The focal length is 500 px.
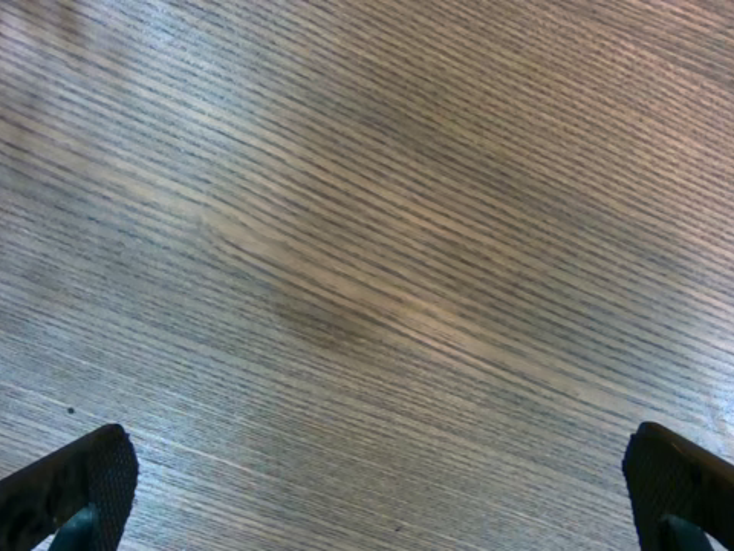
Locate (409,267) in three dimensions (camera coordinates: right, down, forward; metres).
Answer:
(0.012, -0.002, 0.141)

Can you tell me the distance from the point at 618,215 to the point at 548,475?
80mm

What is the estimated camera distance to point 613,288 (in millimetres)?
140

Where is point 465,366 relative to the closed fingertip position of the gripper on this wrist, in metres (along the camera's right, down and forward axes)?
(0.027, -0.007, 0.049)

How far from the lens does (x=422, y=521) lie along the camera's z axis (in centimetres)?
15.1

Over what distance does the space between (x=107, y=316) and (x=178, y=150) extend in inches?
2.03

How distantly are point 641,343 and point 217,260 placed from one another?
0.410 ft

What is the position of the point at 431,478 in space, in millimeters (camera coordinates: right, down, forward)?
(20, 61, 149)

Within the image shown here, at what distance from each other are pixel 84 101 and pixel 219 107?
0.121 feet

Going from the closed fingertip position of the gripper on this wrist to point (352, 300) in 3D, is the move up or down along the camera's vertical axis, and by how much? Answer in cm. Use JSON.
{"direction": "up", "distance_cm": 2.7}

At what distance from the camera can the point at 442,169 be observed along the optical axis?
0.450ft

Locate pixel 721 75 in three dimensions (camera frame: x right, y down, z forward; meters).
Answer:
(0.098, -0.055, 0.133)

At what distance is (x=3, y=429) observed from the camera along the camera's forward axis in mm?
149

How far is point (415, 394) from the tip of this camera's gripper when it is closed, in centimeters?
5.2

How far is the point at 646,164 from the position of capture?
136 mm

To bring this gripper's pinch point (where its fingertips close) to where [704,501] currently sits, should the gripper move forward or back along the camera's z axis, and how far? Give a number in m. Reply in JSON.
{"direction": "back", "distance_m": 0.024}

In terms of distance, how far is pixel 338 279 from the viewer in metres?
0.142

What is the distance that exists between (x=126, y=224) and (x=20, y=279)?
0.114 ft

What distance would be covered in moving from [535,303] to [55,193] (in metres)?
0.139

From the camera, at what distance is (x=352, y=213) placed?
139mm

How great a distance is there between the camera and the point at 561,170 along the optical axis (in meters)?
0.137

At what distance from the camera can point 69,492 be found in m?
0.078
